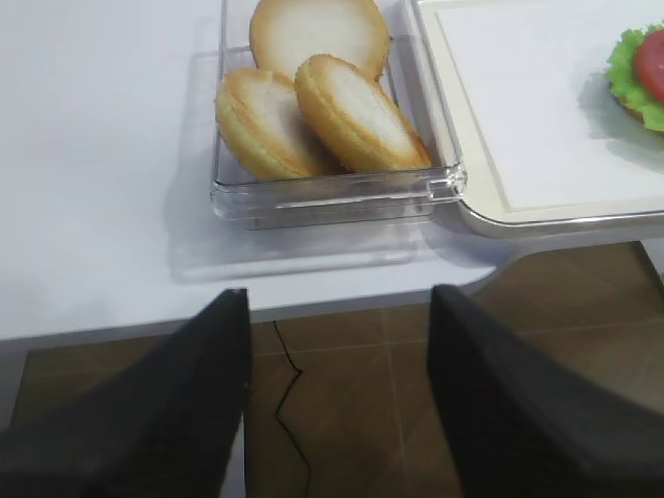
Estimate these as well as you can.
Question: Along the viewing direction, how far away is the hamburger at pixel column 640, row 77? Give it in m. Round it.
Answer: I'd estimate 0.35 m.

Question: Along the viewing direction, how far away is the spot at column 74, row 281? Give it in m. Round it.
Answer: I'd estimate 0.29 m.

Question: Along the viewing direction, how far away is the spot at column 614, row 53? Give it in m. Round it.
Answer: I'd estimate 0.37 m.

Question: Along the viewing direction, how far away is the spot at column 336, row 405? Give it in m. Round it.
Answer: I'd estimate 1.02 m.

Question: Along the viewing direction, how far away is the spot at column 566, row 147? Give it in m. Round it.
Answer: I'd estimate 0.34 m.

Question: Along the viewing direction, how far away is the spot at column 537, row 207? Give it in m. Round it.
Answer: I'd estimate 0.32 m.

